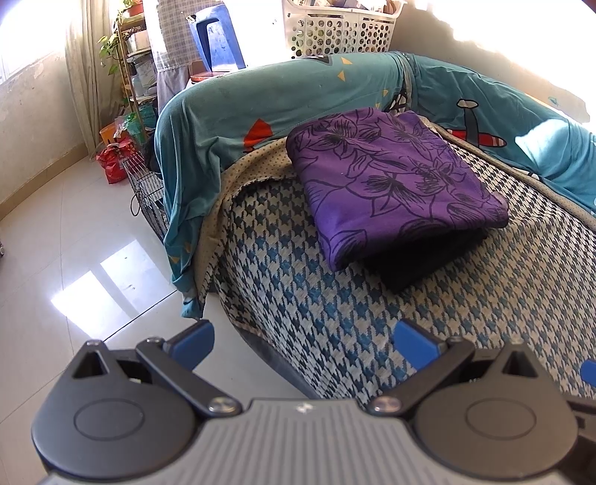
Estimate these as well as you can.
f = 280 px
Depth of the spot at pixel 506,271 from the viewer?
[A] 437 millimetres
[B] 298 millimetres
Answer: B
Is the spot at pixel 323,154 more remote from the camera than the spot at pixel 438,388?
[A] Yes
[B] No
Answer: A
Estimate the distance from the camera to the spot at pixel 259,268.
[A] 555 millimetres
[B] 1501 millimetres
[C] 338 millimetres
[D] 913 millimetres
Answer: C
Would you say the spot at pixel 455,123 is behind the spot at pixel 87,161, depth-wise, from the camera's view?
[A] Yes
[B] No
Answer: B
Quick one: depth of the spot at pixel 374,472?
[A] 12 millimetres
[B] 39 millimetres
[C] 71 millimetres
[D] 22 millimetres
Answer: B
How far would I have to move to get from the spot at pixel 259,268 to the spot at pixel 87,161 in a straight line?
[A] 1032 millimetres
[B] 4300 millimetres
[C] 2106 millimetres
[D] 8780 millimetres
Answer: C
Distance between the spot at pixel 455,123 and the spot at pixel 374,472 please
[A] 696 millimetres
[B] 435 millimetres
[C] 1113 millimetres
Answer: A
